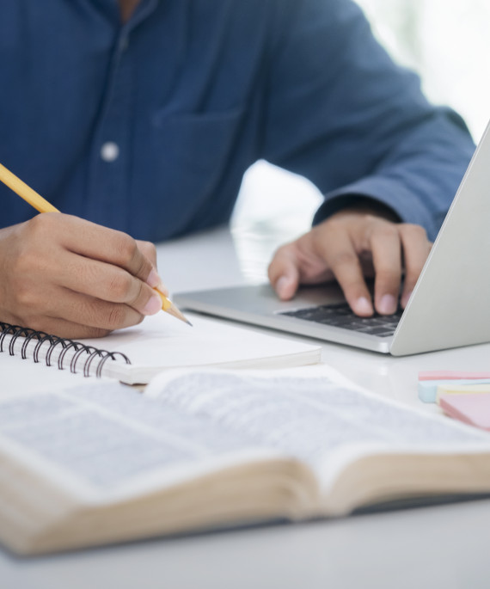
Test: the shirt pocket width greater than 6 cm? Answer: yes
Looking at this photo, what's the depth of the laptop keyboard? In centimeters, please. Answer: 74.2 cm
